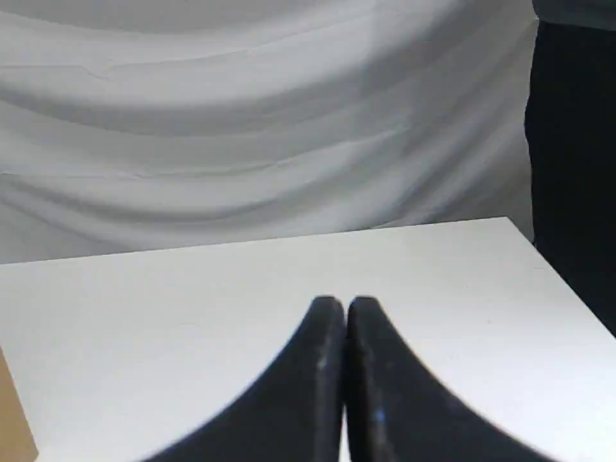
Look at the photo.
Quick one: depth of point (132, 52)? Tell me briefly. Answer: Depth: 1.135 m.
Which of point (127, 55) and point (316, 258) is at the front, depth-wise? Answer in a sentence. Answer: Point (316, 258) is closer to the camera.
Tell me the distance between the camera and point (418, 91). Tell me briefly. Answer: Somewhere near 1.169 m.
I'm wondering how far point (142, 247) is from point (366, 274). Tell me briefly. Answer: Straight line: 0.847 m.
